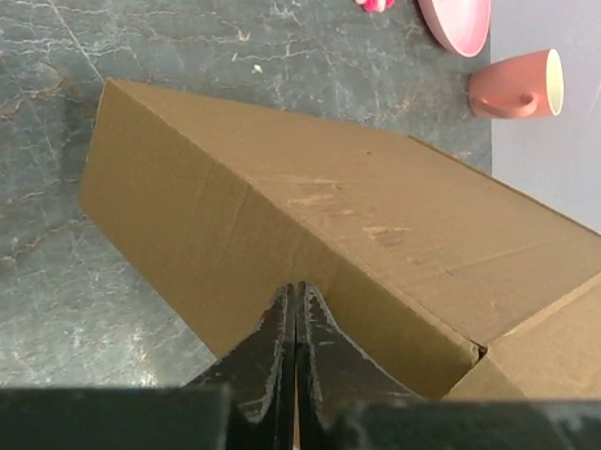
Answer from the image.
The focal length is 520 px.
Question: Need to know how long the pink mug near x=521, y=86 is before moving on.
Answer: 11.4 cm

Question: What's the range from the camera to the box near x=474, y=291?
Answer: 15.7 cm

